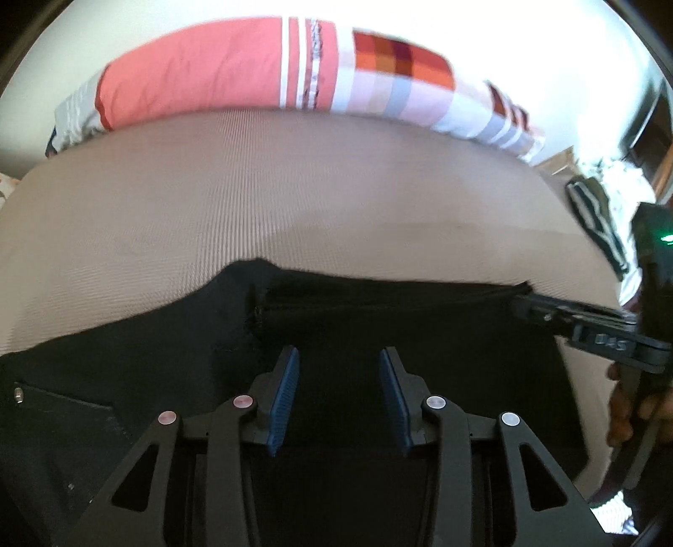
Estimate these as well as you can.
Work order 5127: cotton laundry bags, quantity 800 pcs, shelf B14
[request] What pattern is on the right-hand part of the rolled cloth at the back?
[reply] plaid, multicolored checks
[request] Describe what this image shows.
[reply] A wrist or hand-held gripper camera looks down at a dark garment on a beige ribbed surface, with a rolled-up colorful cloth behind it and a second gripper at the right.
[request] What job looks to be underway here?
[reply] Two grippers seem to be handling a dark garment, probably to fold or straighten it.
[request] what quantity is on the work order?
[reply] 800 pcs
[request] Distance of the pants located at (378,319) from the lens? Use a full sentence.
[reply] By my estimate, the pants located at (378,319) are 6.0 inches from the camera.
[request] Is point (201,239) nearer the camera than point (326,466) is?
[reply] No.
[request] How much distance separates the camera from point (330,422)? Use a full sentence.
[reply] By my estimate, point (330,422) is 4.7 inches from the camera.
